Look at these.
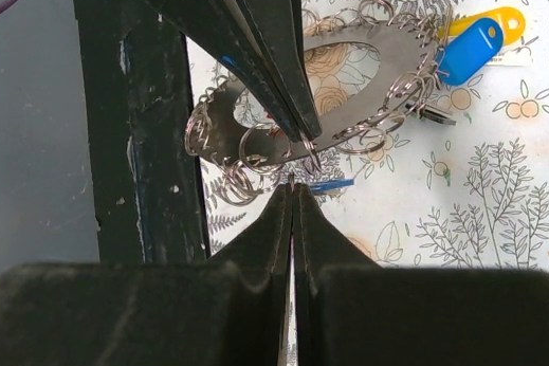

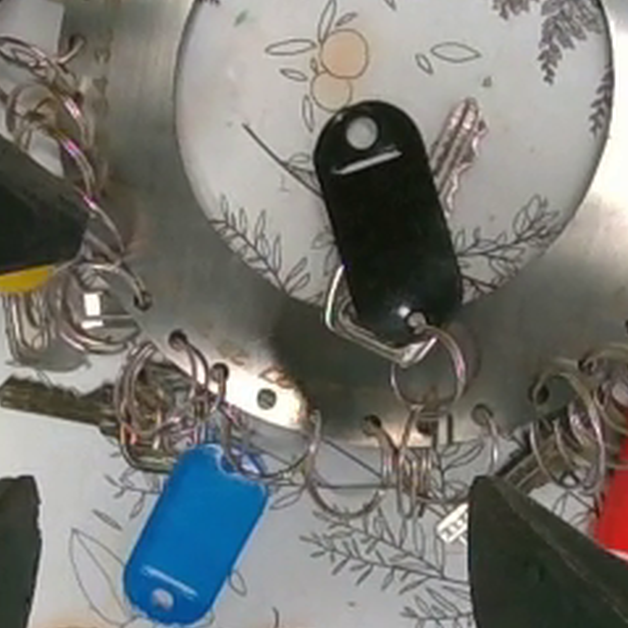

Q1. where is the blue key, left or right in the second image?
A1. left

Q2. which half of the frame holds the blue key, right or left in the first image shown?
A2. right

